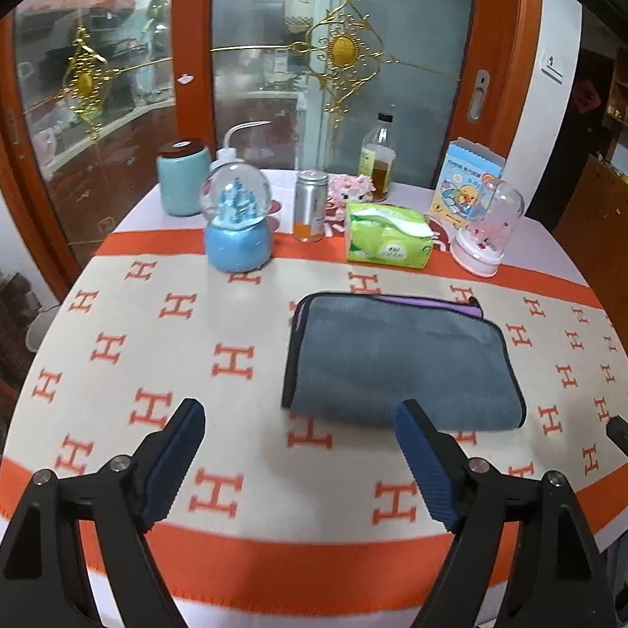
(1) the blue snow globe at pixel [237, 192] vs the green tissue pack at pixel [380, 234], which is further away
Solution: The green tissue pack
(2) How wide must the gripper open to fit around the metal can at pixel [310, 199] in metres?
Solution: About 0.050 m
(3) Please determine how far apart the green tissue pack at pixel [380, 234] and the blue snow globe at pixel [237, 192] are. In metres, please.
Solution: About 0.213 m
